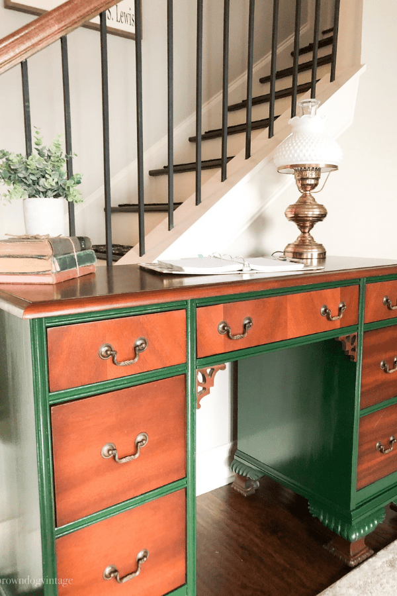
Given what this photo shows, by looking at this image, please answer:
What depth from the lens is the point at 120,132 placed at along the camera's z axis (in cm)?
248

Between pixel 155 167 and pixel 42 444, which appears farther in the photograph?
pixel 155 167

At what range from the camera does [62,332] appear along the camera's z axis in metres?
0.75

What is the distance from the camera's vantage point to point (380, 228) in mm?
1974

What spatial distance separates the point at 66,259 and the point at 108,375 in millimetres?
284

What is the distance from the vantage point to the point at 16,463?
3.00 ft

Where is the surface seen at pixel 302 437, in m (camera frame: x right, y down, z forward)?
(0.37, 0.50, 1.57)

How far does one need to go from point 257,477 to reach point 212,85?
2305 mm

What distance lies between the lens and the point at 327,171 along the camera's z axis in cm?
177

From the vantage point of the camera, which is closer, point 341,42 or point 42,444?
point 42,444

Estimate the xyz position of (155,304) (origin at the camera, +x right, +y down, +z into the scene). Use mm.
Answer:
(-84, 12, 858)

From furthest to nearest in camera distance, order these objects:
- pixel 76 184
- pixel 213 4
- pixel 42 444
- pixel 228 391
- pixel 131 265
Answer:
pixel 213 4
pixel 228 391
pixel 131 265
pixel 76 184
pixel 42 444

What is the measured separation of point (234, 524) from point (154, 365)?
1028 mm

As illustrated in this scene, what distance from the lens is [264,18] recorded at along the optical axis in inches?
116

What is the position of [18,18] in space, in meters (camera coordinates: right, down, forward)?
(-0.84, -1.31, 2.07)

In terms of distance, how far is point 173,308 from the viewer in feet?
2.92

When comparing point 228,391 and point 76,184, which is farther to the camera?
point 228,391

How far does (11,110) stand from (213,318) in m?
1.72

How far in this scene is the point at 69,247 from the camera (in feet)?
3.13

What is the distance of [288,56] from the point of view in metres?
3.04

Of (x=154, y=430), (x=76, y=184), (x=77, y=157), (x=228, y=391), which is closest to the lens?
(x=154, y=430)

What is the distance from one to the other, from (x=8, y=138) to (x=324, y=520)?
82.4 inches

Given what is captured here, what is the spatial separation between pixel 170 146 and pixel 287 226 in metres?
0.63
